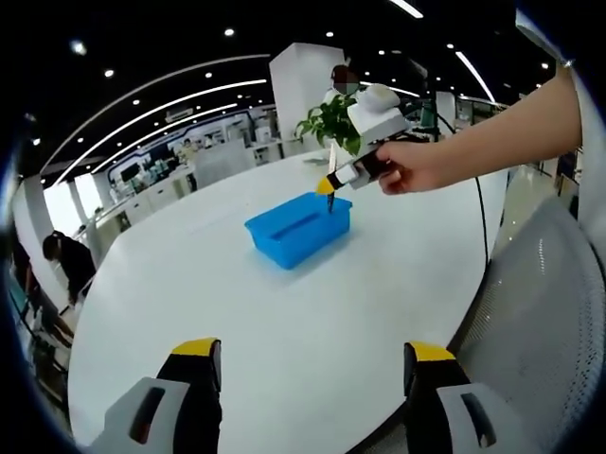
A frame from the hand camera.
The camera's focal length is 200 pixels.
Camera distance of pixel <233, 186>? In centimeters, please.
80.1 cm, roughly.
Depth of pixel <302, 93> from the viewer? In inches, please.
The depth is 95.0 in.
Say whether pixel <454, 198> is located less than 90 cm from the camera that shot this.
yes
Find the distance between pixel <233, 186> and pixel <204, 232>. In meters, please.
About 0.402 m, straight-line.
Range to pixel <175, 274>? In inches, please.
13.4 in from the camera.
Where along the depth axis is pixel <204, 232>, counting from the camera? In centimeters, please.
The depth is 47.3 cm.
